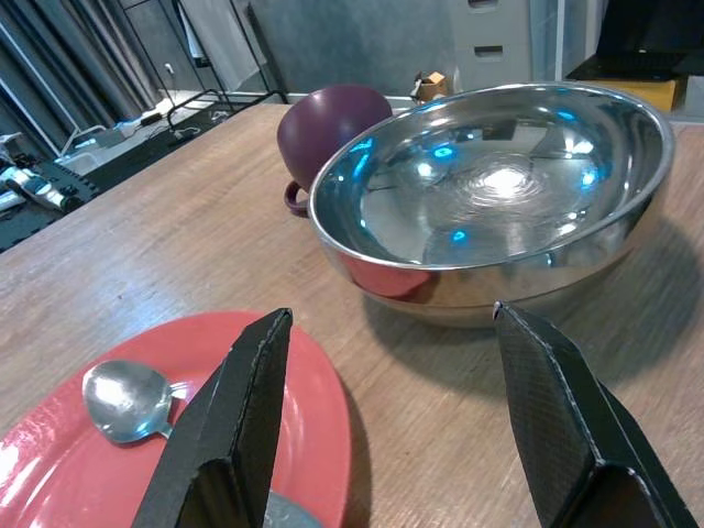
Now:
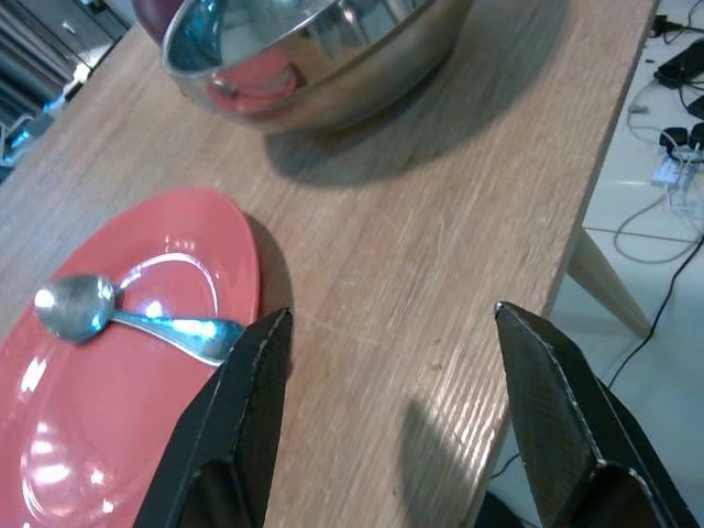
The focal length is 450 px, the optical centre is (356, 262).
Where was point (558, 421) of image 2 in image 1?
on the gripper
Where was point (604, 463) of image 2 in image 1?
on the gripper
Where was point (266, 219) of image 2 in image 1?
[353, 384]
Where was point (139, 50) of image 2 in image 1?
[245, 135]
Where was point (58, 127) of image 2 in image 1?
[147, 176]
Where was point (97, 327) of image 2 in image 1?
[142, 433]
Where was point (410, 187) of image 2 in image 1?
hidden
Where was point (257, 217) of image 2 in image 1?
[344, 376]
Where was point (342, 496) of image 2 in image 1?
out of view
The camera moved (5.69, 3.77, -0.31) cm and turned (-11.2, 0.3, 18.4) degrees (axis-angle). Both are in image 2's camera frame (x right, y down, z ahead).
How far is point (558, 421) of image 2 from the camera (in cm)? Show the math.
Match in image 1: it moves with the camera, so can't triangulate
Depth by eye: about 7.5 cm
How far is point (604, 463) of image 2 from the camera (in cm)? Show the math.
Match in image 1: it moves with the camera, so can't triangulate
Depth by eye: about 6.3 cm
